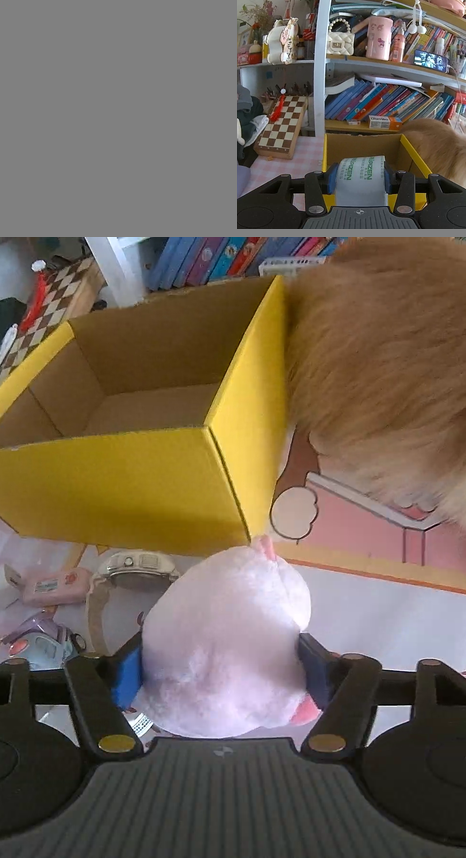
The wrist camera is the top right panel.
the red tassel at pixel (276, 110) z-depth: 54.2cm
distance from camera to the spot at (450, 124): 63.2cm
range offset the spot at (394, 114) behind the spot at (455, 225): 64.1cm
sensor-to-spot at (355, 17) distance: 49.0cm
the red tassel at pixel (276, 110) to the spot at (367, 134) straight line: 41.5cm
depth to the spot at (408, 222): 4.5cm
lens-to-spot at (367, 134) distance: 69.4cm
Euclidean distance the spot at (450, 124) to the spot at (394, 114): 30.2cm
